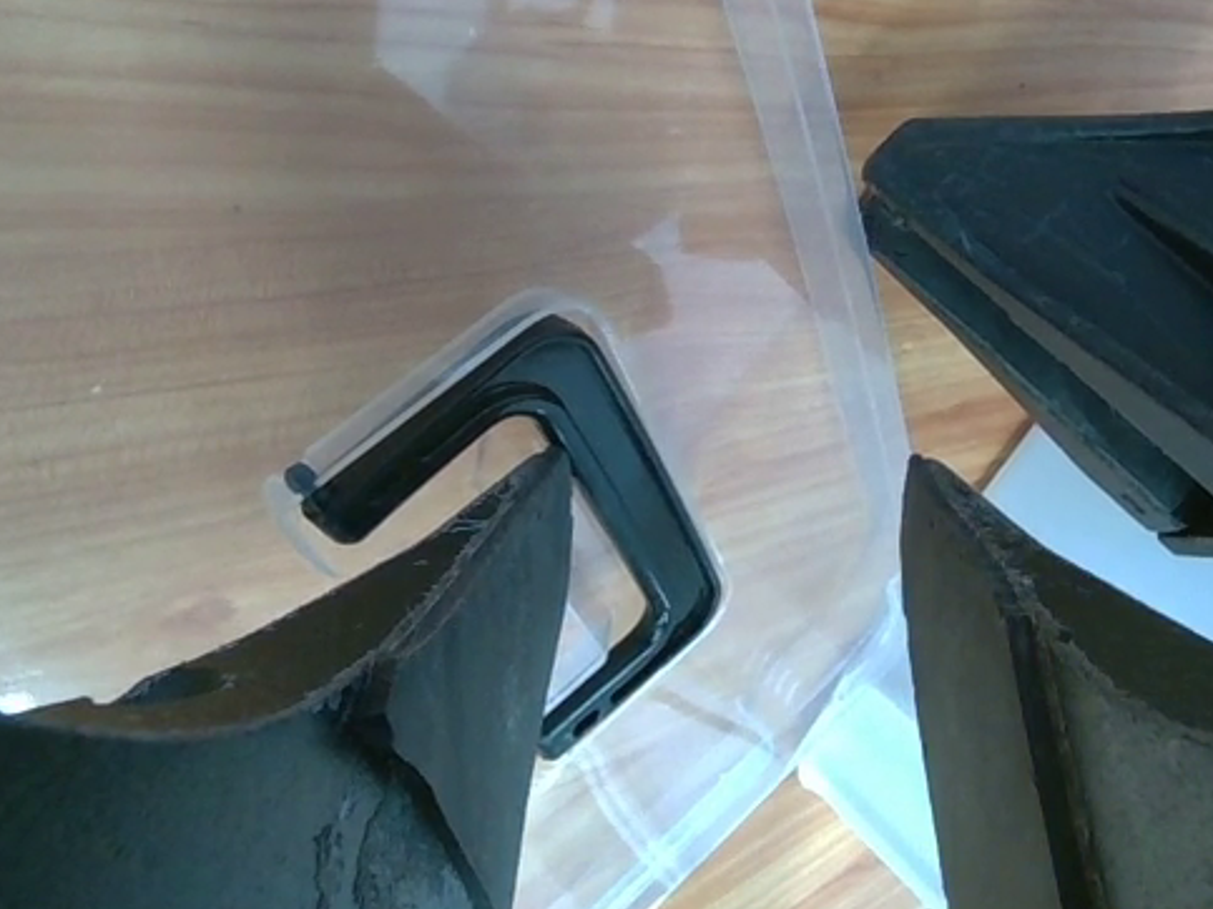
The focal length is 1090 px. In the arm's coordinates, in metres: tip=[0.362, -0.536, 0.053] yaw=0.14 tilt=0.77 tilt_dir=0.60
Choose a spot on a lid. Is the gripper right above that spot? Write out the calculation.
Lid: at (242, 76)
Spot straight below the gripper: (622, 397)
Error right in the picture ≈ -0.041 m
Error up in the picture ≈ 0.055 m
Picture right, in the arm's axes = (cos(yaw), sin(yaw)) = (cos(0.14), sin(0.14)) = (0.990, 0.140)
Picture up, in the arm's axes = (-sin(yaw), cos(yaw)) = (-0.140, 0.990)
Move = error right × picture right + error up × picture up = -0.041 × (0.990, 0.140) + 0.055 × (-0.140, 0.990) = (-0.048, 0.049) m
Target = tip + move = (0.362, -0.536) + (-0.048, 0.049) = (0.314, -0.487) m
Distance to move = √((-0.048)² + 0.049²) = 0.069 m
Lined up (within 0.02 m)? 0.069 ≥ 0.02, so no
